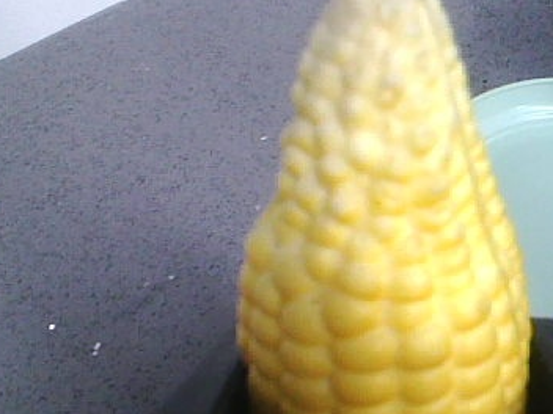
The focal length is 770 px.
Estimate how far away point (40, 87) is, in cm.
55.2
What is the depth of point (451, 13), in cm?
59.5
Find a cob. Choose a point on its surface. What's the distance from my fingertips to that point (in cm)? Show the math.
Where the fingertips would meet: pixel (391, 372), depth ≈ 12.0 cm
Cob: pixel (384, 322), depth ≈ 8.5 cm
Forward = object depth - fingertip depth = 8.5 - 12.0 = -3.5 cm
Right of the fingertips ≈ -0.1 cm
Down from the fingertips ≈ -1.4 cm
Distance = √(forward² + right² + down²) = √((-3.5)² + (-0.1)² + (-1.4)²) = 3.8 cm
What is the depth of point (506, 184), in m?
0.472
